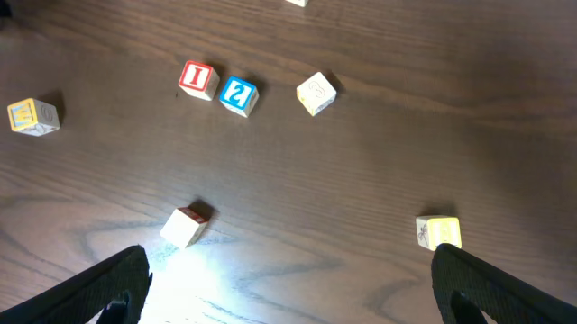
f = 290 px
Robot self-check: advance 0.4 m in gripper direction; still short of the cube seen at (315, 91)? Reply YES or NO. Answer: NO.
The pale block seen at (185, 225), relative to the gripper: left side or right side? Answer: Left.
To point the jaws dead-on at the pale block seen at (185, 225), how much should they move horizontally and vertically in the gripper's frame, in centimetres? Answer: 10.1 cm to the left, then 10.9 cm down.
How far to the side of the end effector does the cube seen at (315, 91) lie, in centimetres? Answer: 3.0 cm to the right.
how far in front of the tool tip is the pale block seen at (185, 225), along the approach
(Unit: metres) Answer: About 0.166 m.
